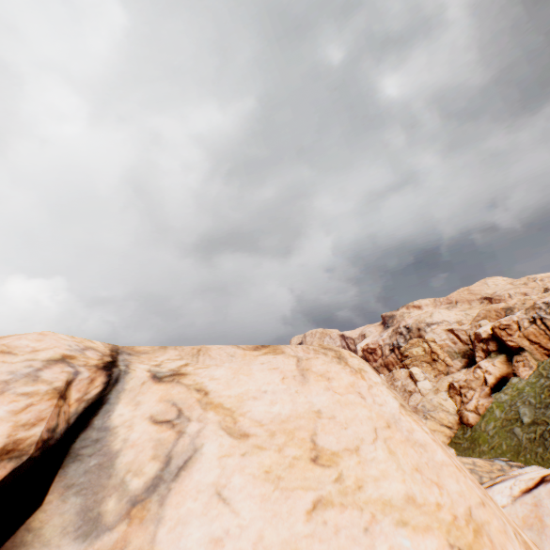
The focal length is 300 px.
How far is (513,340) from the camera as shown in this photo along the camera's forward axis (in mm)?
35429

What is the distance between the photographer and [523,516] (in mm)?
6798

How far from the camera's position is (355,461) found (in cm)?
534

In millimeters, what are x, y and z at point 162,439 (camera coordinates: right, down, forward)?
(-1867, 2753, 4979)

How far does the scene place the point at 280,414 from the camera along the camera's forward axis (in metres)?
5.92

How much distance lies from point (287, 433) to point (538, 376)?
39.2 m

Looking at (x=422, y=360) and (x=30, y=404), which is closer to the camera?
(x=30, y=404)

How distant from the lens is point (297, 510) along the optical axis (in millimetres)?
4417

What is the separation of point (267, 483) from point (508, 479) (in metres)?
7.83

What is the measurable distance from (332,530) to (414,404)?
44.6 m

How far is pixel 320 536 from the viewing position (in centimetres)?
418

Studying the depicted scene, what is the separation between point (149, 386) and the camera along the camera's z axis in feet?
19.0

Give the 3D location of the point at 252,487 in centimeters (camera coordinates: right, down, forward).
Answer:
(-34, 331, 458)

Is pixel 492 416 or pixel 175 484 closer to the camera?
pixel 175 484

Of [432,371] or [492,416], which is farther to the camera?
[432,371]

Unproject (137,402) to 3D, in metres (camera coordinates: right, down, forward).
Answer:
(-2.49, 2.35, 5.48)

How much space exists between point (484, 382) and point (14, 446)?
44281 mm

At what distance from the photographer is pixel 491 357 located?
123 ft

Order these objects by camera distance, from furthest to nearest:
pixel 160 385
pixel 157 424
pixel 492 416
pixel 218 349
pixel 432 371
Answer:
pixel 432 371
pixel 492 416
pixel 218 349
pixel 160 385
pixel 157 424

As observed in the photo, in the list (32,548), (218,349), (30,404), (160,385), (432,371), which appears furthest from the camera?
(432,371)

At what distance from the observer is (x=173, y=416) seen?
5.37 m

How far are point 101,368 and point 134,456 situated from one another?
64.2 inches

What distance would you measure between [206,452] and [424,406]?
40053 mm
